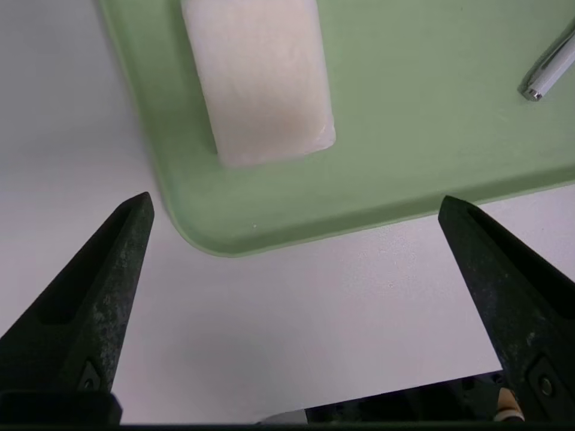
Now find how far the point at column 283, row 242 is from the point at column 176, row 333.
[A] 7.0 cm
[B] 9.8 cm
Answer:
[B]
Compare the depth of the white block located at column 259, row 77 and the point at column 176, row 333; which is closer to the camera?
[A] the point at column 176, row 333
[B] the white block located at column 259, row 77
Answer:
[B]
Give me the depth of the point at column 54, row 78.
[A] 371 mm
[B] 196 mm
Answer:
[B]
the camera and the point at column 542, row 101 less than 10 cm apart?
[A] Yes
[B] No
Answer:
[B]
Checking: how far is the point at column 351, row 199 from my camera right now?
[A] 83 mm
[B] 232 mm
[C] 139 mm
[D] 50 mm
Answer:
[B]
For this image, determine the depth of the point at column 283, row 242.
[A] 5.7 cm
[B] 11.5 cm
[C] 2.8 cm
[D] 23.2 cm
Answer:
[D]
